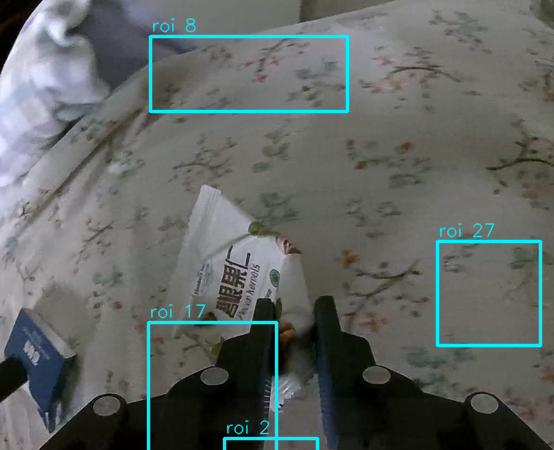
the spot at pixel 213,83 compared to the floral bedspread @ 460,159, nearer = the floral bedspread @ 460,159
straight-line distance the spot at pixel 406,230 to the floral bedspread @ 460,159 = 2 inches
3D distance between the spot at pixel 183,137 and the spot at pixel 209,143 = 1 inch
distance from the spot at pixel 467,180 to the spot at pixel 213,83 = 8 inches
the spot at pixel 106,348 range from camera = 8 inches
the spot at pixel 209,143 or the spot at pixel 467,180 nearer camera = the spot at pixel 467,180
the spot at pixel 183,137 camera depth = 9 inches
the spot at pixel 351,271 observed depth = 6 inches
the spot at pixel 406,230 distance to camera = 6 inches
